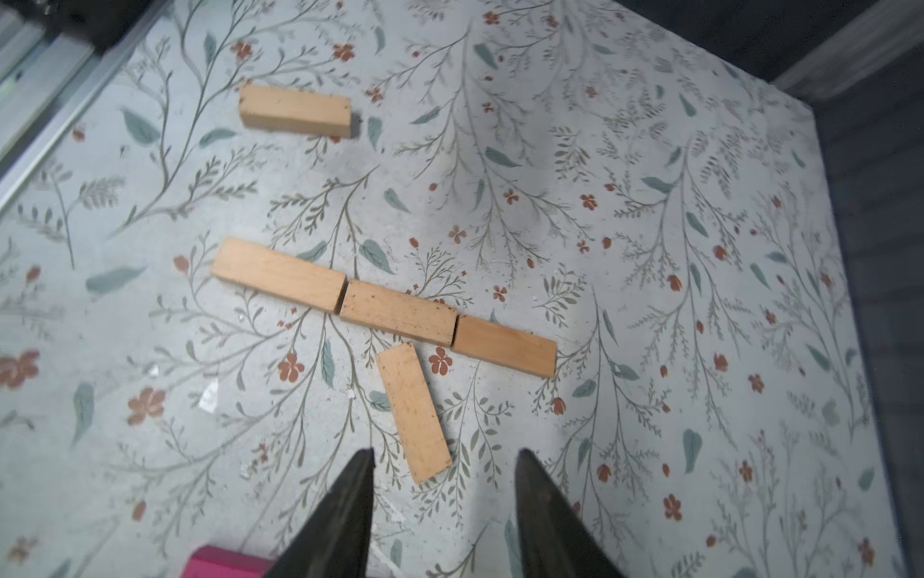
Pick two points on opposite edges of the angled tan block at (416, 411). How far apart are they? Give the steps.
Physical size ≈ 2.5 cm
Endpoints: (394, 419), (434, 406)
Apparent size = sqrt((434 - 394)^2 + (419 - 406)^2) = 42 px
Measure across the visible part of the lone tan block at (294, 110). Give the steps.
Physical size ≈ 3.0 cm
Endpoints: (292, 132), (297, 90)
Apparent size = sqrt((297 - 292)^2 + (132 - 90)^2) = 42 px
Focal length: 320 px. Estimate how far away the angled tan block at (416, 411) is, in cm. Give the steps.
Distance = focal length * physical size / apparent size = 320 * 2.5 / 42 = 19.0 cm
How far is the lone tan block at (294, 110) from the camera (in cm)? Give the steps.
Distance = focal length * physical size / apparent size = 320 * 3.0 / 42 = 22.9 cm
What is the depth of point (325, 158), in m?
0.250
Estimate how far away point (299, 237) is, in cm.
22.8
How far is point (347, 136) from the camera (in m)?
0.258
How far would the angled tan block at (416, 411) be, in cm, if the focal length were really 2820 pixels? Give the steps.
Distance = focal length * physical size / apparent size = 2820 * 2.5 / 42 = 167.9 cm
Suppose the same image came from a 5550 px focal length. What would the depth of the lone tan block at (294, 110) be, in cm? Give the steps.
Distance = focal length * physical size / apparent size = 5550 * 3.0 / 42 = 396.4 cm
